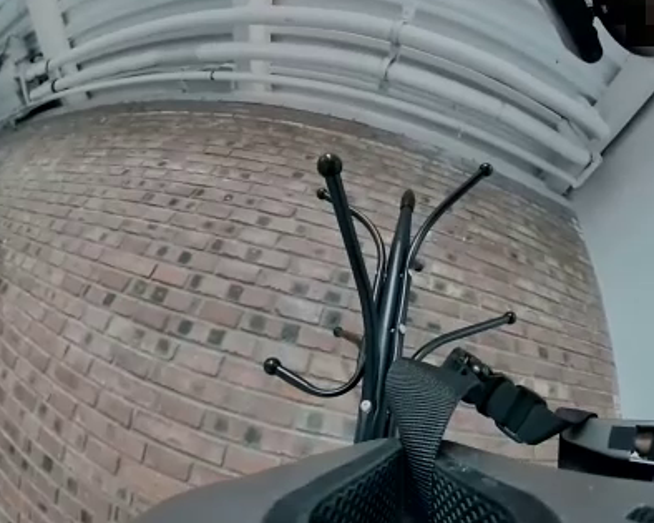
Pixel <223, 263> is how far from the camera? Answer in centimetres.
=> 68.0
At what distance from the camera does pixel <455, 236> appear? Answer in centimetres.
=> 76.8
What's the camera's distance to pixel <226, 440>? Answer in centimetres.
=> 43.3
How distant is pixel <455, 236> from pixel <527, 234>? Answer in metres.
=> 0.371
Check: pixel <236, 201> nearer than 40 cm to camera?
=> No
